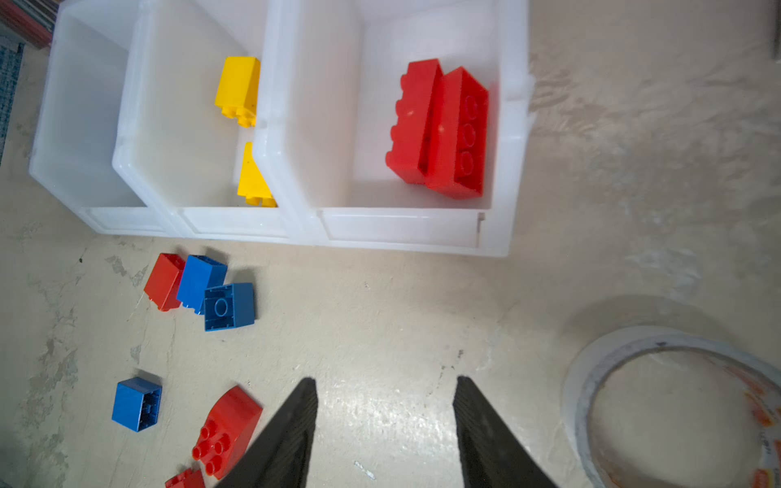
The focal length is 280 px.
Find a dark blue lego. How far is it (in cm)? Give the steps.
Position in the image: (229, 302)
Edge pixels: (204, 308), (253, 304)
Apparent size = sqrt((253 - 204)**2 + (308 - 304)**2) = 49 px
Physical size ~ 4.0 cm
Depth = focal length * physical size / apparent size = 280 * 4.0 / 49 = 22.9 cm
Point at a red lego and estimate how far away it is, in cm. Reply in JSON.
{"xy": [234, 415], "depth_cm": 21.2}
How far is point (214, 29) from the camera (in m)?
0.229
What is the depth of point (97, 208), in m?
0.246
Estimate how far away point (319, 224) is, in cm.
16.9
